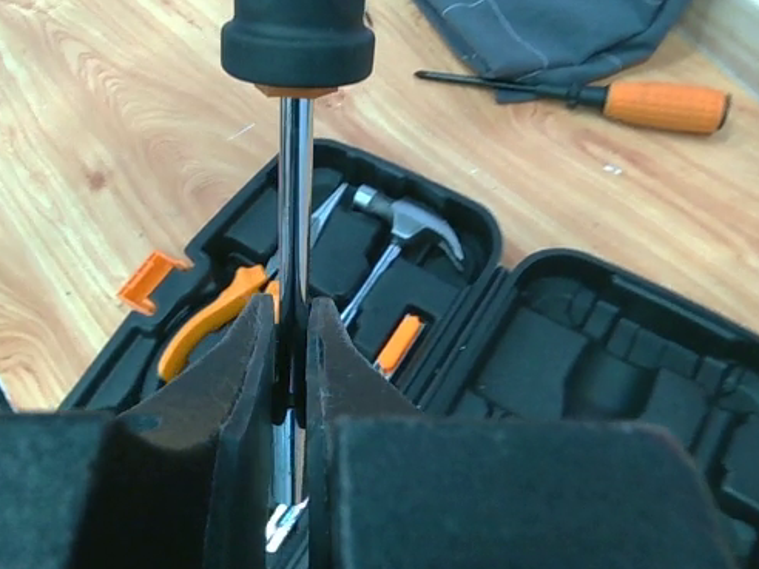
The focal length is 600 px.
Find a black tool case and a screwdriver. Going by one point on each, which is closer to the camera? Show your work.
Black tool case: pixel (560, 336), depth ≈ 29.4 cm
Screwdriver: pixel (673, 107), depth ≈ 34.4 cm
Comparison: 29.4 < 34.4
Closer to the camera: black tool case
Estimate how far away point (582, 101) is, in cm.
36.8
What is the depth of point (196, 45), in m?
0.464
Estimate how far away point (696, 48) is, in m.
0.386
